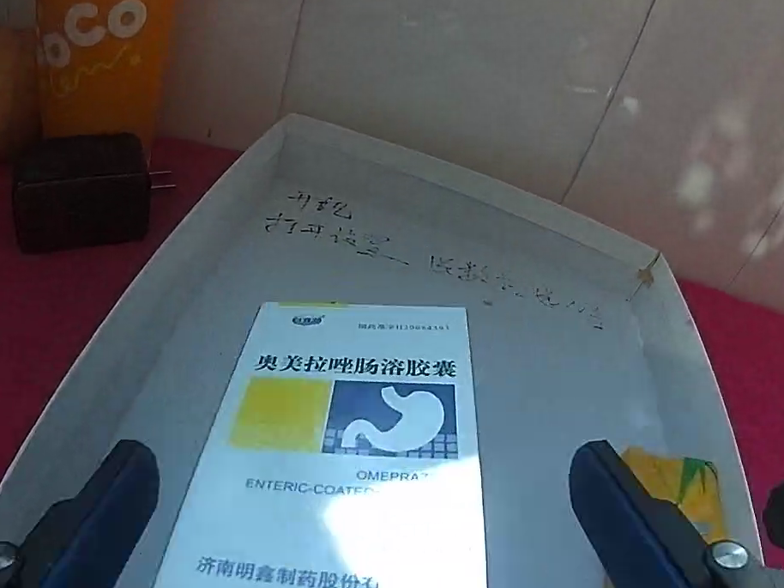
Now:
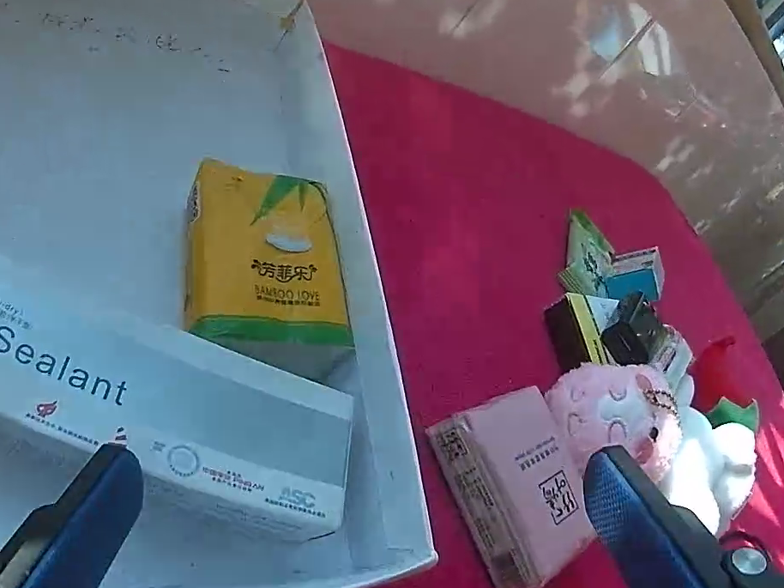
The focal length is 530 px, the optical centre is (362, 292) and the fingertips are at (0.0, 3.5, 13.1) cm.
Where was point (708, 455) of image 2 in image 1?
out of view
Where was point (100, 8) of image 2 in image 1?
[477, 251]
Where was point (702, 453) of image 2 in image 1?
out of view
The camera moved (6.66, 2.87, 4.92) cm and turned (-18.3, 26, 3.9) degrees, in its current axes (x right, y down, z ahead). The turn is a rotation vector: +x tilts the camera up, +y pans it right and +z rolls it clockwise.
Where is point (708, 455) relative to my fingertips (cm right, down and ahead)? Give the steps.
Same point in image 1: out of view, so can't triangulate
Depth by eye ≈ 23.1 cm
Right of the camera ≈ 18.6 cm
Down from the camera ≈ 8.8 cm
From the fingertips = (right, down, depth) - fingertips = (18.6, 8.8, 23.1) - (0.0, 3.5, 13.1) = (18.6, 5.3, 10.0) cm
Between the fingers? no
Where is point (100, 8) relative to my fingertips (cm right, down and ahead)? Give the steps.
Same point in image 1: (477, 251)
Lens distortion: too large to triangulate
Depth by eye ≈ 23.8 cm
Right of the camera ≈ -14.6 cm
Down from the camera ≈ -15.8 cm
From the fingertips = (right, down, depth) - fingertips = (-14.6, -15.8, 23.8) - (0.0, 3.5, 13.1) = (-14.6, -19.3, 10.7) cm
Between the fingers? no
